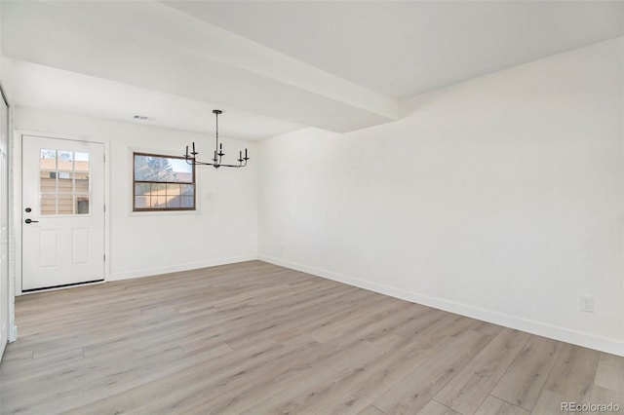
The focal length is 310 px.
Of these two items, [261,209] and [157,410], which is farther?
[261,209]

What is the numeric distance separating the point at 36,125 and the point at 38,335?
9.97 feet

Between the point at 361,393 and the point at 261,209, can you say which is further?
the point at 261,209

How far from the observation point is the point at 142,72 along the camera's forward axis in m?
2.61

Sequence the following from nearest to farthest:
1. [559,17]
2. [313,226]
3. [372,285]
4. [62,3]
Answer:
1. [62,3]
2. [559,17]
3. [372,285]
4. [313,226]

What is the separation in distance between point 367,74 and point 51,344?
12.8ft

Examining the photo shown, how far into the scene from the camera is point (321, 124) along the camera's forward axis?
4207 millimetres

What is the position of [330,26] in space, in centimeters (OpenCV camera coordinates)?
(14, -137, 235)

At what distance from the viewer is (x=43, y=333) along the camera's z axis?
9.73 feet

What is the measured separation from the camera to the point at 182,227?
570 cm

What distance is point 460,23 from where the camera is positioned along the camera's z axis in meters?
2.33

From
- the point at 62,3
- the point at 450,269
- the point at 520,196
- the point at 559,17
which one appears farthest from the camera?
the point at 450,269

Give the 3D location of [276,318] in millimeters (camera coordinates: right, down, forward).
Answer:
(-390, 1213, 3389)

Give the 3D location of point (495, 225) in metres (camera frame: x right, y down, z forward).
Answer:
(1.92, 0.19, 3.22)

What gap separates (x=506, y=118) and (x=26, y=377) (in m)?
4.64

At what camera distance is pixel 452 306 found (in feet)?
11.6

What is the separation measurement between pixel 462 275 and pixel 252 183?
4.55 m

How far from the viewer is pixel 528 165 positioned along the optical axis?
3.00 meters

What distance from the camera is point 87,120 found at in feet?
15.5

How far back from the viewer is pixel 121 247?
5.03m

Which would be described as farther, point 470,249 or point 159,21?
point 470,249

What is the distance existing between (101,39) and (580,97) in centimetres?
386

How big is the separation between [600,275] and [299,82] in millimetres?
3141
